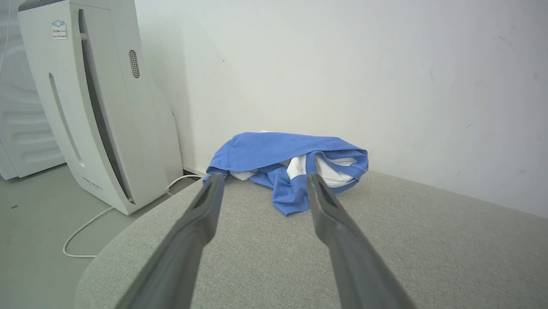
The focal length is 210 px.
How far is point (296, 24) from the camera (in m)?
0.61
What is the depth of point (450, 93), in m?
0.50
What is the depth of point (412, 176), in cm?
61.4
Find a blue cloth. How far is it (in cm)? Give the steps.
Position in the image: (255, 150)
Edges: (282, 213), (289, 133)
Size in the image = √((289 - 282)² + (213 - 133)²) = 80 px
Physical size ≈ 14.0 cm
Distance = focal length · physical size / size in the image = 210 · 14.0 / 80 = 36.8 cm
